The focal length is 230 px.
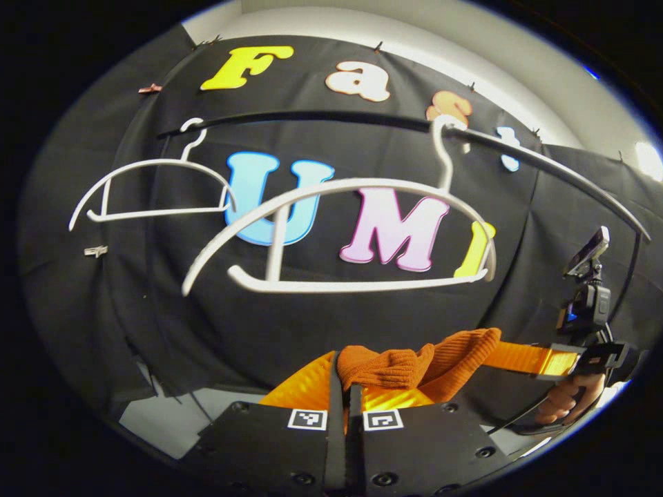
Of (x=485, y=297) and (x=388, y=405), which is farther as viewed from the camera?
(x=485, y=297)

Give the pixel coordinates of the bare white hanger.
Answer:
[347,238]

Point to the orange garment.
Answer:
(419,362)

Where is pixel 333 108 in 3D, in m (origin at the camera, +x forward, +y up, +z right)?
(0.583, 0.515, -0.001)

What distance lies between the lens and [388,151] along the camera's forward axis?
0.62 meters

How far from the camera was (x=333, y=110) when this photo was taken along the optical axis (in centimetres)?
16.3

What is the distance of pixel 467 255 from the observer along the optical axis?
74.2cm

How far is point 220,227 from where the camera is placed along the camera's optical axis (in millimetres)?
621

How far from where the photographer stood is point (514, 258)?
0.79 metres

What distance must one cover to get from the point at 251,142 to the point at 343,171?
12.05 inches

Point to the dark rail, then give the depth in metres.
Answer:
(319, 116), 0.169 metres

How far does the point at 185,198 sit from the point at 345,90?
2.179 feet

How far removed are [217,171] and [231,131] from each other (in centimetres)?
15.5

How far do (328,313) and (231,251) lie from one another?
396 millimetres

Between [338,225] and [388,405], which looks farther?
[338,225]

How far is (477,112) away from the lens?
0.56 m

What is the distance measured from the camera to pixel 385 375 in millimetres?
86

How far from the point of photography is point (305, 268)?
2.238 ft

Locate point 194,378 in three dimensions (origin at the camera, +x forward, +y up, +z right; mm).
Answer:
(811, -777, -755)
